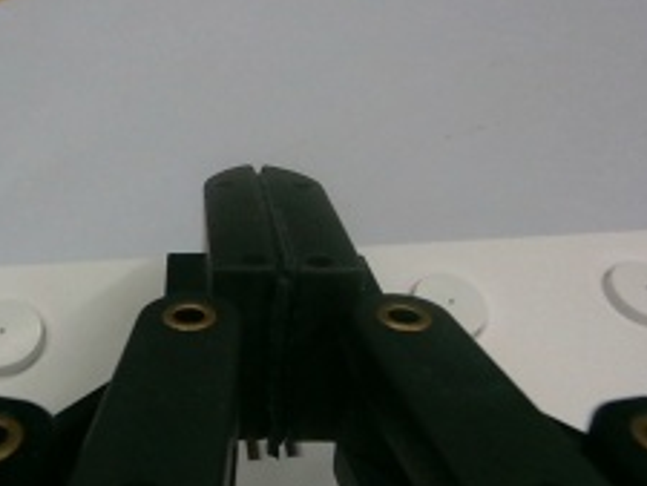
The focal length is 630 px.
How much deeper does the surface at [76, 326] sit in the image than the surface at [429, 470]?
4.8cm
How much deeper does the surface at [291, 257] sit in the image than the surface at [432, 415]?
2.1cm
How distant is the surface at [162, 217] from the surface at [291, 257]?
9.6cm
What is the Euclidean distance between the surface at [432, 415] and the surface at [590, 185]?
16.8cm
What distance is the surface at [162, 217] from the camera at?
17.2cm
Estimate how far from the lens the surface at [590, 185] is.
21.2cm
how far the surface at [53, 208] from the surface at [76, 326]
7.0cm
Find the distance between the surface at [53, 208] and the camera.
16.6cm
